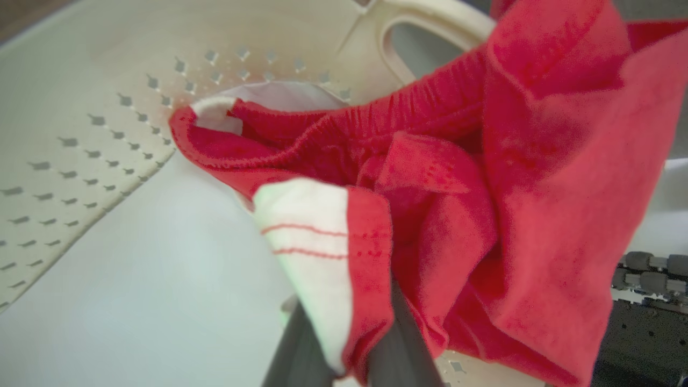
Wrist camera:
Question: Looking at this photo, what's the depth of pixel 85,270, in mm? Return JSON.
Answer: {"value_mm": 146}

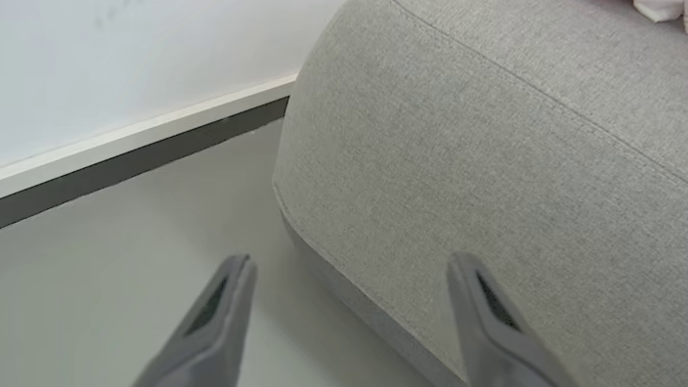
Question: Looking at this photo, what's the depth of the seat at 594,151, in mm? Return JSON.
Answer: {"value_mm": 283}

